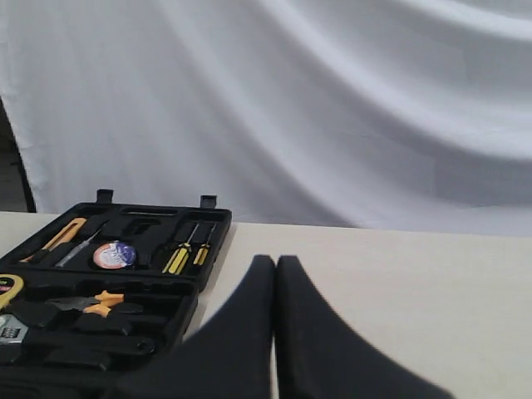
Input: In this picture, how far from the camera is the tape roll?
Options: 54.8 centimetres | 33.2 centimetres | 20.1 centimetres | 12.2 centimetres
Output: 54.8 centimetres
Input: Distance from the tape roll at pixel (115, 253) to the toolbox at pixel (213, 248)?
Options: 13.1 centimetres | 8.6 centimetres
Output: 13.1 centimetres
Input: From this photo, how wide is the tape roll?
Options: 10.9 centimetres | 5.3 centimetres
Output: 5.3 centimetres
